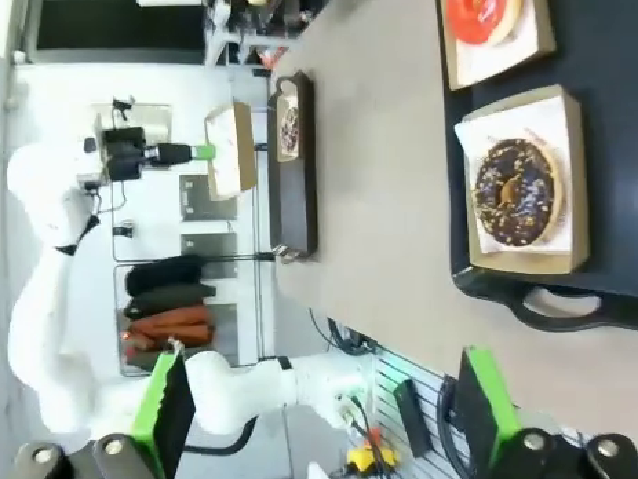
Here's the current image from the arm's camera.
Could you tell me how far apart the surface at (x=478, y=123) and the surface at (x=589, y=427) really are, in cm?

About 29.1 centimeters

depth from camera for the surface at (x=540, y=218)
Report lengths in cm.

About 38.0 centimeters

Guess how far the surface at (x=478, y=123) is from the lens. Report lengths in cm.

About 43.9 centimeters

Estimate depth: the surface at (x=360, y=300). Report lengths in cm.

About 80.8 centimeters

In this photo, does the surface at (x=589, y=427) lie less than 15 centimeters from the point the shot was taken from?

No

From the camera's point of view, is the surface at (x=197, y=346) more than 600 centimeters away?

No

